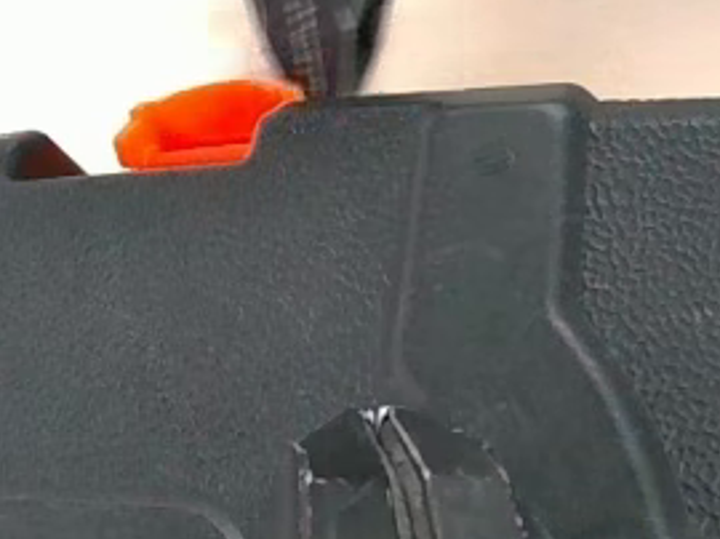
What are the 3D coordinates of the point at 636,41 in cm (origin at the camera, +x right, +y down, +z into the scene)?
(5.0, -4.1, 20.2)

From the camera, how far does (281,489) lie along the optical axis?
0.092 m

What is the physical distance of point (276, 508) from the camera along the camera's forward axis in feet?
0.286

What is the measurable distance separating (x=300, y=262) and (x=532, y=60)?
0.091 metres

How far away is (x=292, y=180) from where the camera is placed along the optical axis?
139 mm

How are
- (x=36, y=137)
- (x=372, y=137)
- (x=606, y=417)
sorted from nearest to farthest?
(x=606, y=417) < (x=372, y=137) < (x=36, y=137)

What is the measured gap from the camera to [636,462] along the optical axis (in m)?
0.105

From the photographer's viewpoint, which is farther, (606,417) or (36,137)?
(36,137)

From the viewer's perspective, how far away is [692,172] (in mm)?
128

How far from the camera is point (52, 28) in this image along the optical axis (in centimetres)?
25.4

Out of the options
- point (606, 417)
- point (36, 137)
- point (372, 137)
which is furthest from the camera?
point (36, 137)

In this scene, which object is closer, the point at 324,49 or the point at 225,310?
the point at 225,310

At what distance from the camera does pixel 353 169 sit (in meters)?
0.137

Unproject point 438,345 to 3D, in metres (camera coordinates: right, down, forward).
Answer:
(0.009, 0.009, 0.118)

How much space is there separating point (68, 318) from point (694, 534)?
0.081m

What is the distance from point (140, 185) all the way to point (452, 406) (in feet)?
0.196

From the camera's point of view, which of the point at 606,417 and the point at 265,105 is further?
the point at 265,105

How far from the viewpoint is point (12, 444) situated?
4.99 inches

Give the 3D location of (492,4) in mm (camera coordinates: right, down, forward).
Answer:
(26, -52, 217)

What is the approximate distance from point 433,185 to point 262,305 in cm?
2.5

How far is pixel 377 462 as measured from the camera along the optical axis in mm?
90

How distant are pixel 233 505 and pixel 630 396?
0.044 m
